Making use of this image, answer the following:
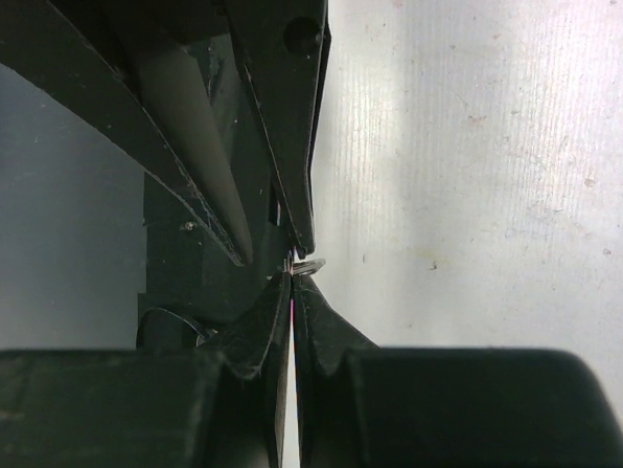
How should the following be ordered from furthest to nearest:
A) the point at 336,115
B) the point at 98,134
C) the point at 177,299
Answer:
the point at 98,134 > the point at 177,299 > the point at 336,115

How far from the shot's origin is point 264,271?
34.1 cm

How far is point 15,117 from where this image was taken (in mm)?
447

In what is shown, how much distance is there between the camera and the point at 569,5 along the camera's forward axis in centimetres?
25.0

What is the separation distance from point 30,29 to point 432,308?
27.1 cm

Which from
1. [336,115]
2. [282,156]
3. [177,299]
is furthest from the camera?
[177,299]

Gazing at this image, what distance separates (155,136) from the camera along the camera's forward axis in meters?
0.098

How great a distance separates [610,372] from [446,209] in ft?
0.451

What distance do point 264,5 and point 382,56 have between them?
241 millimetres

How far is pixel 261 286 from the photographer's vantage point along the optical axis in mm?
342

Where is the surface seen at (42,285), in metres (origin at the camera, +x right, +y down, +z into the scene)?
(-0.300, 0.057, 0.445)

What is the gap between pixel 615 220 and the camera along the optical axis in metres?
0.247

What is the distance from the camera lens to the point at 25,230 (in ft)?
1.482

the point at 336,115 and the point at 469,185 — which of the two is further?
the point at 336,115

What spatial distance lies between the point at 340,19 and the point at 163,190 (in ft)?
0.684

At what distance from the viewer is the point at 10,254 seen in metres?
0.464

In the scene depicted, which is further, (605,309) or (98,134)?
(98,134)

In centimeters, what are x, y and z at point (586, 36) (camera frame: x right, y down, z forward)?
(16.5, -11.8, 24.8)

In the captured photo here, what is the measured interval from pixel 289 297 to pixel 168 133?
62mm

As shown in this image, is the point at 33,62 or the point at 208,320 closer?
the point at 33,62

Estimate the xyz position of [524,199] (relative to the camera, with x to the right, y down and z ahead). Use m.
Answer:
(0.136, -0.022, 0.265)

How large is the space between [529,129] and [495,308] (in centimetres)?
11.7

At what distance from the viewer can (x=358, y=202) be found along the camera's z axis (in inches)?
12.05
